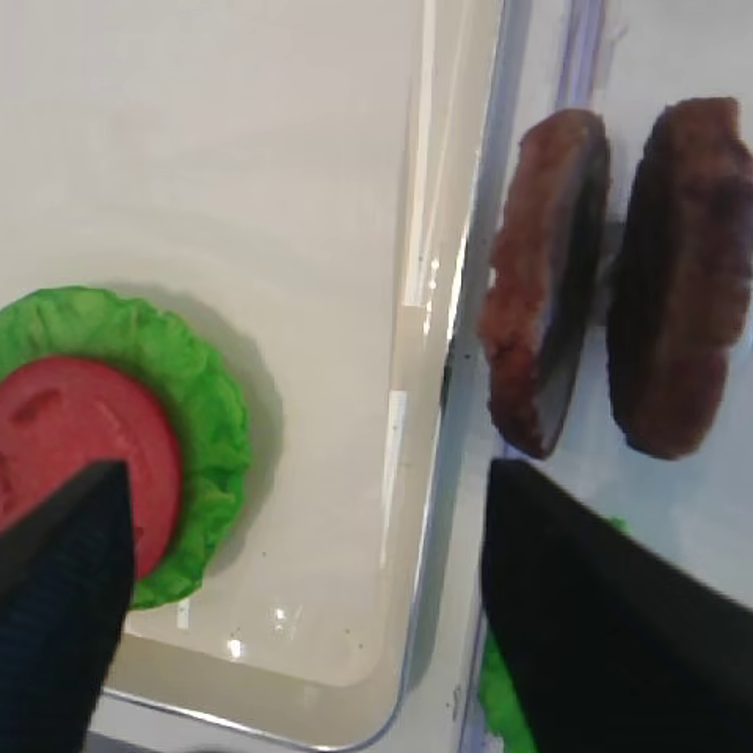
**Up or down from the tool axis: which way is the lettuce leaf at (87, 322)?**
Down

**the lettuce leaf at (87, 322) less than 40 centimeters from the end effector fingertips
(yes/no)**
Yes

